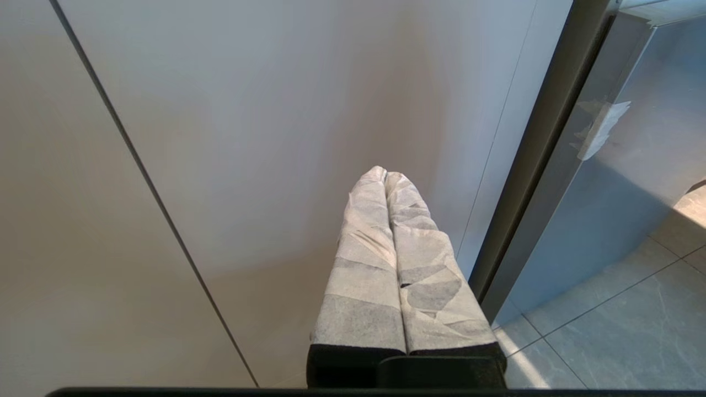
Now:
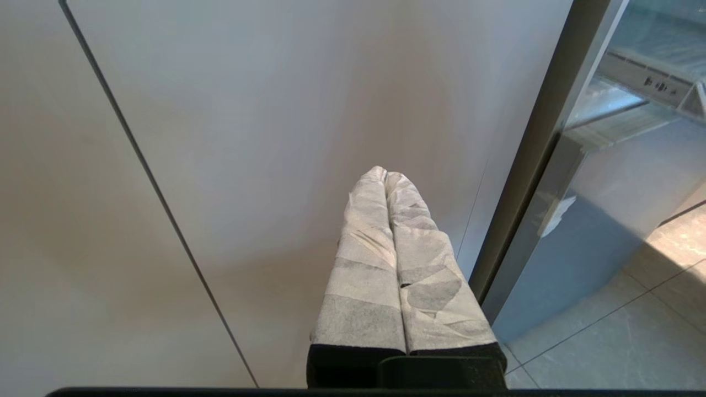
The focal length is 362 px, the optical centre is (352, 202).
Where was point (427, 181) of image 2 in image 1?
[446, 68]
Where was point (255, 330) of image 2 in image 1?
[229, 266]
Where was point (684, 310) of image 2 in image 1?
out of view
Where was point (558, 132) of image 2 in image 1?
[610, 15]
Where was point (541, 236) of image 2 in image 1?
[583, 159]
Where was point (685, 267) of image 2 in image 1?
out of view
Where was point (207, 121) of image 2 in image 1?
out of view
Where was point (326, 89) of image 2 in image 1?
out of view
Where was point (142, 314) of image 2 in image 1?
[62, 220]
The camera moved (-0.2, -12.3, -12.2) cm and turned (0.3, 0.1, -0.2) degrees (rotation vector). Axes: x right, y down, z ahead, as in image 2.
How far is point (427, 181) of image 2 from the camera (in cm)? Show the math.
Match in image 1: (446, 68)
Lens distortion: small
Corrected for the turn = (446, 68) rotated by (-0.3, -0.1, 0.2) degrees = (446, 71)
Disparity in y = 71 − 181 = -110 px
Pixels from centre = 71 − 202 = -131 px
Depth = (focal length × move down − pixels from centre × move ahead) ÷ disparity = (362 × (-12.3) − (-131) × (-12.2)) ÷ (-110) = (-4452.6 − 1598.2) ÷ (-110) = -6050.8 ÷ (-110) = 55.0 cm
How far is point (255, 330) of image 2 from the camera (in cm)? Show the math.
Match in image 1: (229, 266)
Lens distortion: small
Corrected for the turn = (229, 266) rotated by (-0.3, -0.1, 0.2) degrees = (228, 268)
Disparity in y = 268 − 330 = -62 px
Pixels from centre = 268 − 202 = 66 px
Depth = (focal length × move down − pixels from centre × move ahead) ÷ disparity = (362 × (-12.3) − 66 × (-12.2)) ÷ (-62) = (-4452.6 − (-805.2)) ÷ (-62) = -3647.4 ÷ (-62) = 58.8 cm
